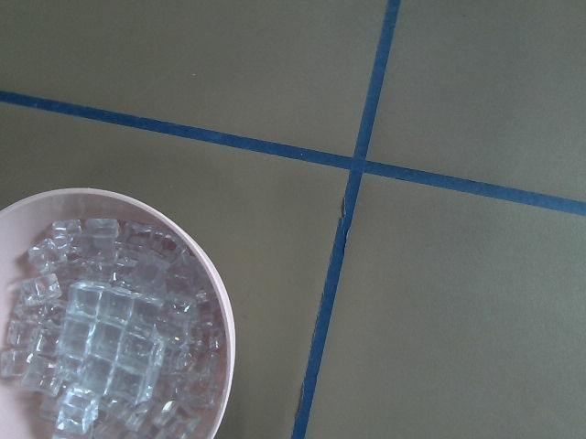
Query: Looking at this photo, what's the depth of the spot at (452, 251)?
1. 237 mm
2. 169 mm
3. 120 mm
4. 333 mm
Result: 4
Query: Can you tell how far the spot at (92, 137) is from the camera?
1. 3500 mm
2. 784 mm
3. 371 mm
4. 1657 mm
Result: 3
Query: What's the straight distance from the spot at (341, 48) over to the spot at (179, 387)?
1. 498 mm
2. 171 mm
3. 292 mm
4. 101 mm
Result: 3
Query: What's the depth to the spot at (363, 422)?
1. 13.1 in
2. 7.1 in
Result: 1
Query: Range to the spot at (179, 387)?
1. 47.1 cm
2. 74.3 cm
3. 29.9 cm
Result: 3
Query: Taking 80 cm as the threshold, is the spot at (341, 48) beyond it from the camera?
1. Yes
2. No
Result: 2
